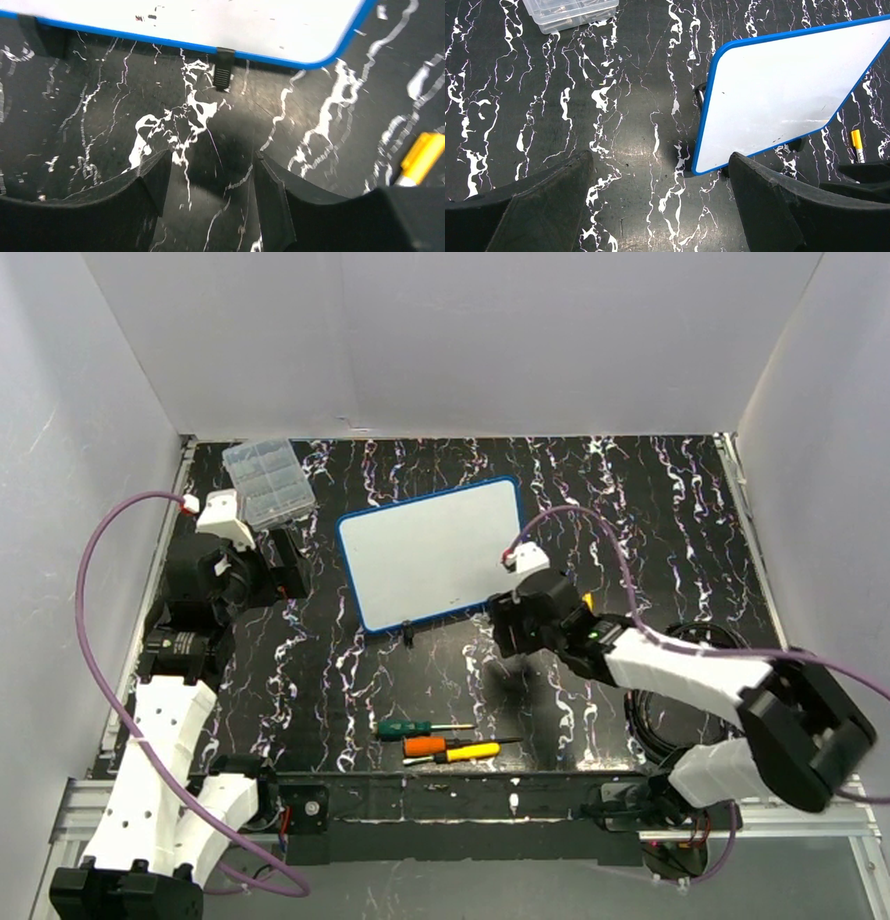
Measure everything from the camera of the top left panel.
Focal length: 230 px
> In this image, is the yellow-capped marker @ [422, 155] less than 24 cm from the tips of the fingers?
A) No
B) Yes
B) Yes
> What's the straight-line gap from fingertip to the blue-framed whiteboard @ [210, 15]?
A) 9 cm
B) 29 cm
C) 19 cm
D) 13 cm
A) 9 cm
